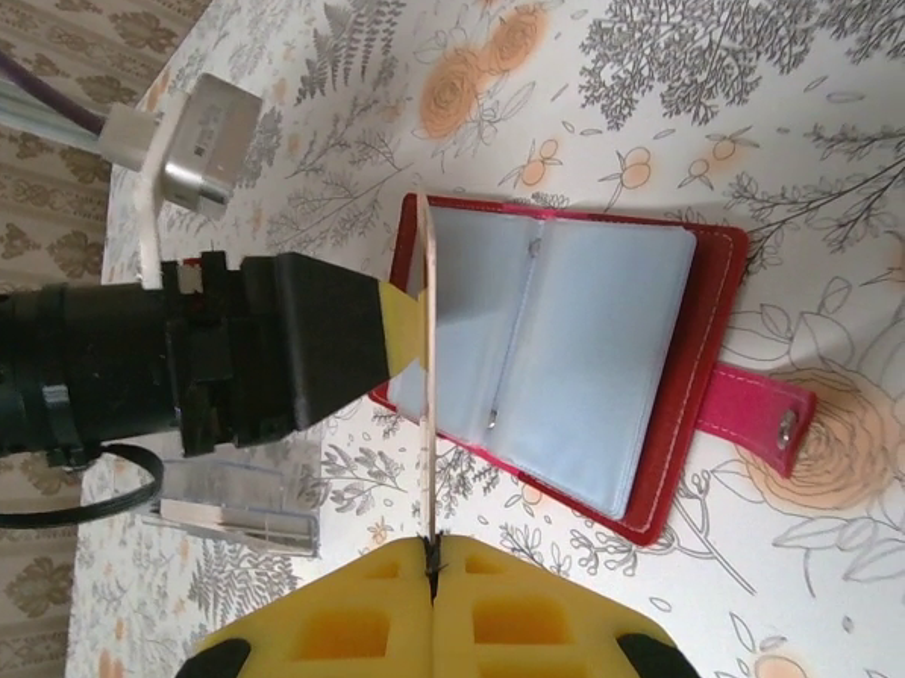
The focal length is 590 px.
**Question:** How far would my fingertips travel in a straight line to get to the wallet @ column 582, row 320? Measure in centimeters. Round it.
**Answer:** Approximately 13 cm.

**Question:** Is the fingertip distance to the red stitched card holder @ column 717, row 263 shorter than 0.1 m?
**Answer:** No.

